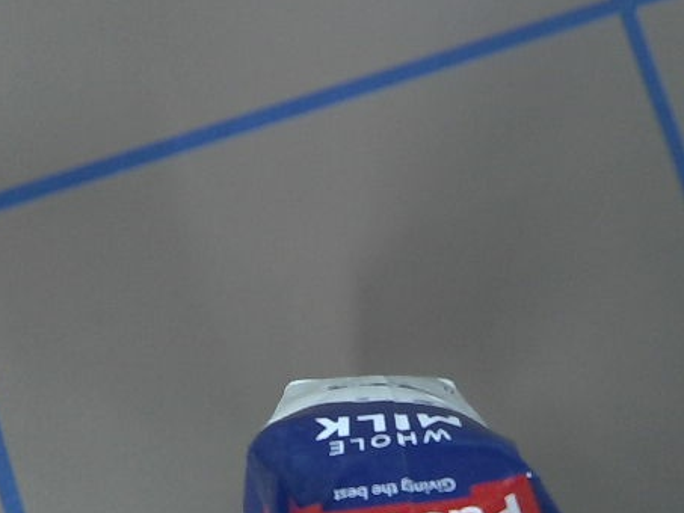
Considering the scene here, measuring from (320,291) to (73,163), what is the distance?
0.152m

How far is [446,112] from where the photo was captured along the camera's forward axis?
0.393 metres

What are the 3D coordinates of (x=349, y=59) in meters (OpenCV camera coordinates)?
(0.004, -0.111, 0.392)

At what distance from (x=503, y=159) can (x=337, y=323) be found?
0.430ft

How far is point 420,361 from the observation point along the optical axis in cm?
38.5

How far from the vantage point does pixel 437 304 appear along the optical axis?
0.387 m

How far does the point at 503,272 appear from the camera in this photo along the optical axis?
39.0 centimetres

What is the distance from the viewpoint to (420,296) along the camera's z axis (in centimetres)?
38.7

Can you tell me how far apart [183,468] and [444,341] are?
15.6 centimetres

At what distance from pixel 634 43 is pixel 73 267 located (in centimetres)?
34.0

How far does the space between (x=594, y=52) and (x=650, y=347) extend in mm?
171

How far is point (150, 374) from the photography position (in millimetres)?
378

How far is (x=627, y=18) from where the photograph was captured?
401 millimetres

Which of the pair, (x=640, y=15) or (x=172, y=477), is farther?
(x=640, y=15)

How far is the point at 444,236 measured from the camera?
390 millimetres

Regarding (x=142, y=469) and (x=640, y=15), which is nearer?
(x=142, y=469)

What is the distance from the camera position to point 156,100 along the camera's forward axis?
1.268ft

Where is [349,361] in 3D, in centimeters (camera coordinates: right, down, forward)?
(0.4, 5.7, 38.4)

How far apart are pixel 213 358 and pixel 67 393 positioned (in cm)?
7.9

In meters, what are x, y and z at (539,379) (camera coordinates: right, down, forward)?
(0.109, 0.068, 0.388)
